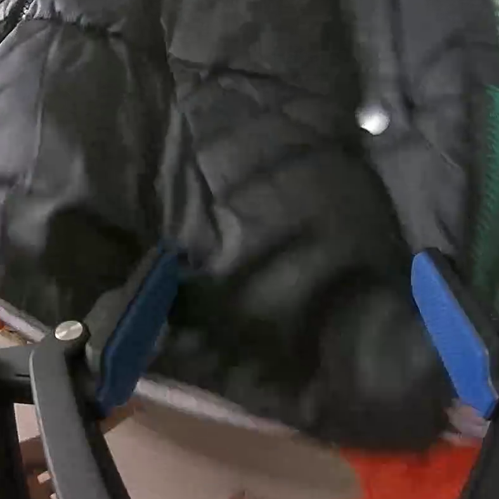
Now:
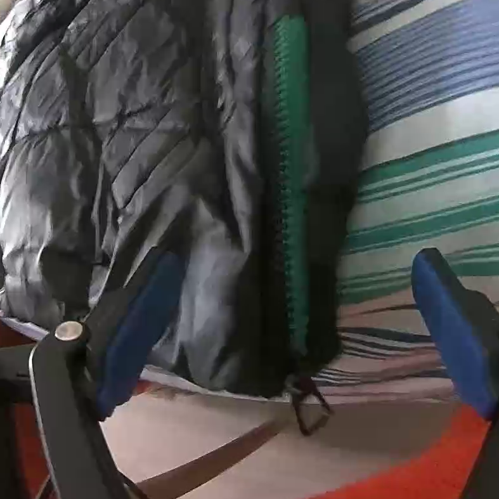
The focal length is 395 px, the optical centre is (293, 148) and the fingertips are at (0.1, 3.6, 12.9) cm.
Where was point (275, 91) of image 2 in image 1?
[486, 160]
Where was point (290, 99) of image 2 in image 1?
out of view
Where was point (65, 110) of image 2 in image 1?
[124, 17]
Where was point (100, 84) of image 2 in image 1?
[187, 10]
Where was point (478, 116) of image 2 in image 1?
out of view
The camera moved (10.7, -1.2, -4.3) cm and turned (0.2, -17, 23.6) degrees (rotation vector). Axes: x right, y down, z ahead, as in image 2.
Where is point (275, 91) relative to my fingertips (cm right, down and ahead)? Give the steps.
In image 1: (486, 160)
Lens distortion: noticeable, but triangulation still works here
With the camera's turn undone = (486, 160) rotated by (-0.2, 17, -23.6) degrees = (643, 41)
Disparity in x = 643 - 275 = 368 px
Pixels from centre = 643 - 293 = 350 px
Depth = (focal length × move right - pixels from centre × move ahead) / disparity = (395 × 10.7 - 350 × (-4.3)) / 368 = (4226.5 - (-1505)) / 368 = 5731.5 / 368 = 15.6 cm
Right of the camera = (x - centre x) × depth / focal length = (275 - 293) × 15.6 / 395 = -0.7 cm
Down from the camera = (y - centre y) × depth / focal length = (91 - 148) × 15.6 / 395 = -2.3 cm
Offset = (right, down, depth) - fingertips = (-0.7, -2.3, 15.6) - (0.1, 3.6, 12.9) = (-0.8, -5.9, 2.7) cm
Between the fingers? no
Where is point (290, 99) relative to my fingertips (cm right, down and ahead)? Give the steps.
In image 1: out of view, so can't triangulate
Estimated depth ≈ 15.0 cm
Right of the camera = (x - centre x) × depth / focal length = (290 - 293) × 15.0 / 395 = -0.1 cm
Down from the camera = (y - centre y) × depth / focal length = (99 - 148) × 15.0 / 395 = -1.9 cm
Offset = (right, down, depth) - fingertips = (-0.1, -1.9, 15.0) - (0.1, 3.6, 12.9) = (-0.2, -5.5, 2.1) cm
Between the fingers? no
